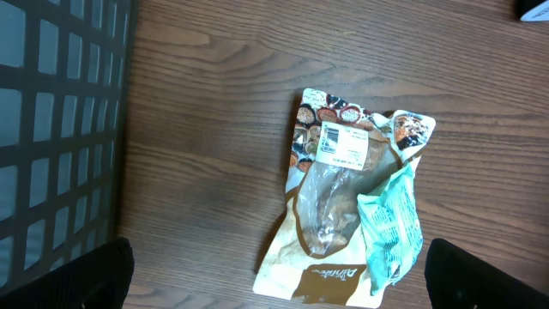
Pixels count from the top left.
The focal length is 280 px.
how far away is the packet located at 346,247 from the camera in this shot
29.3 centimetres
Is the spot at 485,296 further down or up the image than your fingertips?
down
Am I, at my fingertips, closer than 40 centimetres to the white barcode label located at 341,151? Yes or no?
yes
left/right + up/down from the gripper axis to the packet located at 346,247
7.4 centimetres right and 14.4 centimetres down
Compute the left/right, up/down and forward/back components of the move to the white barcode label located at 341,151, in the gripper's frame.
6.5 centimetres right, 4.5 centimetres down and 17.8 centimetres forward
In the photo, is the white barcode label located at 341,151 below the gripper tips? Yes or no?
no
